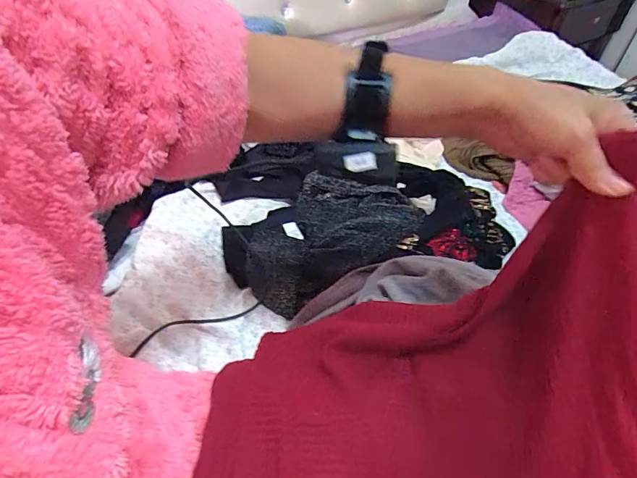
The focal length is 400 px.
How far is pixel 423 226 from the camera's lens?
0.626 m

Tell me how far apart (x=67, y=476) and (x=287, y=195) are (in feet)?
1.849

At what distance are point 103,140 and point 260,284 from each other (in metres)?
0.394

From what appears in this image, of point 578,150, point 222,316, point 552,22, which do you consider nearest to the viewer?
point 578,150

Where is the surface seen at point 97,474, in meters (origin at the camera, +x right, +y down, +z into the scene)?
(-0.112, 0.119, 0.204)

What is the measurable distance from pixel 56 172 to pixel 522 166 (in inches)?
30.69

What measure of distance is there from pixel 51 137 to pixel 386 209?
501 mm

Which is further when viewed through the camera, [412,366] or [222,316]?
[222,316]

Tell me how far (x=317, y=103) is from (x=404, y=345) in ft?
0.856

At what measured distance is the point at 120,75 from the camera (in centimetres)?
23.2

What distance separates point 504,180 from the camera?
2.654 feet

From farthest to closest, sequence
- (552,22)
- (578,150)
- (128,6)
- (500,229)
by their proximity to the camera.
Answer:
(552,22)
(500,229)
(578,150)
(128,6)

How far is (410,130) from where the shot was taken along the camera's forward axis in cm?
34.2

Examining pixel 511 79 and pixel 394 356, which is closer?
pixel 511 79

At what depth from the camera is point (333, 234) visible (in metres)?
0.614

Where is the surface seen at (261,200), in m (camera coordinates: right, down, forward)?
(-0.100, -0.067, 0.709)

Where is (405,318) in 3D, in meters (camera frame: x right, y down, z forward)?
(0.095, 0.087, 0.442)

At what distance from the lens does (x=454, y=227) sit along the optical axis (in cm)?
63.8

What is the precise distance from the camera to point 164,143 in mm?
261

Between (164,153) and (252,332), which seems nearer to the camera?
(164,153)

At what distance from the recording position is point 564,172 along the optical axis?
1.029ft

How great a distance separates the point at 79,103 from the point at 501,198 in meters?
0.737

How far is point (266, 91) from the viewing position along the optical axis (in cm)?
32.6
